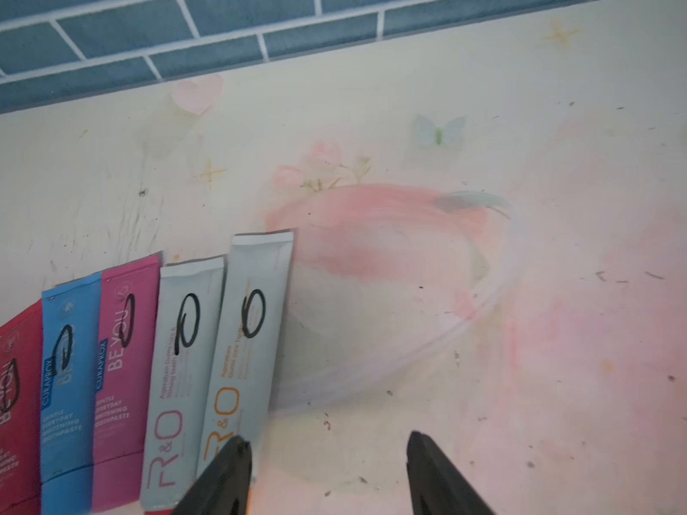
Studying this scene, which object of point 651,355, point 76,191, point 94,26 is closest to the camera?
point 651,355

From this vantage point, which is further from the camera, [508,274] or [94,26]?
[94,26]

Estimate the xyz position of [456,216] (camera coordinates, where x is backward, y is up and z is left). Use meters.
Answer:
(-0.214, 0.027, -0.081)

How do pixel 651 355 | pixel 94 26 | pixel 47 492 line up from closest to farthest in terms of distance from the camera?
pixel 47 492, pixel 651 355, pixel 94 26

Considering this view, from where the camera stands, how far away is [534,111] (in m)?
0.25

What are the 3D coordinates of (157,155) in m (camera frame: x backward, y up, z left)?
(-0.254, 0.085, 0.167)

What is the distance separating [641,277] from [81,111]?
1.611ft

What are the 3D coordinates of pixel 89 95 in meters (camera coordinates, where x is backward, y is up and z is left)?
(-0.318, 0.171, 0.286)

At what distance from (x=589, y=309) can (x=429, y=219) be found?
111 millimetres

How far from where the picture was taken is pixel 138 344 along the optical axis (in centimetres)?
18.0

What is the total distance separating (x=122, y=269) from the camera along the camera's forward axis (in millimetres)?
207

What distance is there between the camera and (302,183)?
9.14 inches

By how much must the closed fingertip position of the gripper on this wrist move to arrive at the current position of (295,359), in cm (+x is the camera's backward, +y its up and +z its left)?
(-9.1, -0.9, 2.7)

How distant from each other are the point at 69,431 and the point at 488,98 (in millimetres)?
372

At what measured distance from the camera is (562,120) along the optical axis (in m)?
0.24

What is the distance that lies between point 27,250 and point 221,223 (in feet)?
0.55

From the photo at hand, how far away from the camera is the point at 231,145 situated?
0.830 feet

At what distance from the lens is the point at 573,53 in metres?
0.27

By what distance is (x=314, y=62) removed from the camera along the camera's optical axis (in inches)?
11.41

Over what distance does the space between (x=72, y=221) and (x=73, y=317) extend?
0.297 ft

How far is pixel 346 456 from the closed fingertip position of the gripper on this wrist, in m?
0.09

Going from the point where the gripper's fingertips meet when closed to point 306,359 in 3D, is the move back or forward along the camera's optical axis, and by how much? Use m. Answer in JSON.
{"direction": "forward", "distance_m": 0.091}

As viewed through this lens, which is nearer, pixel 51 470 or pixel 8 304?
pixel 51 470

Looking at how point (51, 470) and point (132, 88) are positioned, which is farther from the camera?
point (132, 88)

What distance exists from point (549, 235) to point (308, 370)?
0.609ft

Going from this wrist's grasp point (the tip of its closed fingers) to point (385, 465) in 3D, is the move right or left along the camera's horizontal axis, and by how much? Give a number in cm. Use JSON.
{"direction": "right", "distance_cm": 2.8}

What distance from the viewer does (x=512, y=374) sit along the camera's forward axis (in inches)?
6.99
